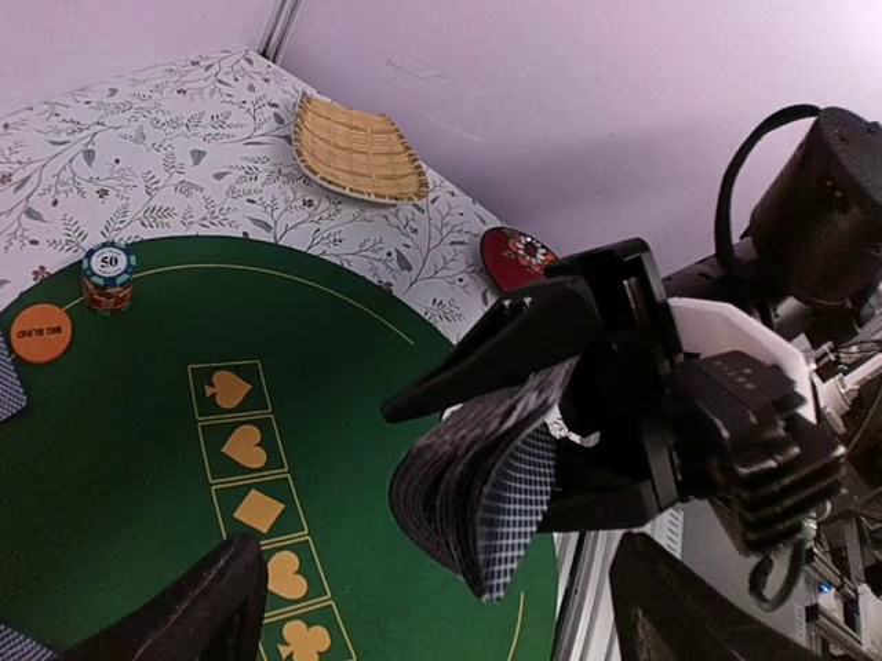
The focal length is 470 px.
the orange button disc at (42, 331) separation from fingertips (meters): 0.32
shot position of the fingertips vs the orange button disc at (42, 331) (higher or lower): lower
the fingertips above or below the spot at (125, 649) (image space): above
